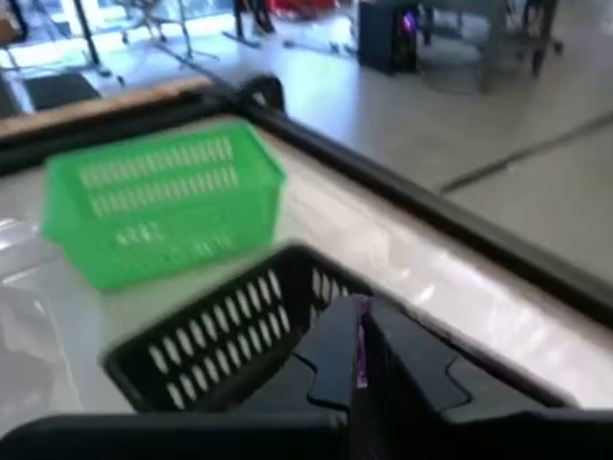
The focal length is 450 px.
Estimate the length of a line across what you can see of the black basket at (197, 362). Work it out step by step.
Actual size ≈ 10.9 cm
Edge pixels: (131, 403), (350, 274)
Size in the image = √((350 − 131)² + (403 − 274)²) = 254 px
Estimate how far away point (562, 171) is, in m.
2.128
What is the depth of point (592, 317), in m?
0.263
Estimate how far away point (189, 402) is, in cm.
21.7
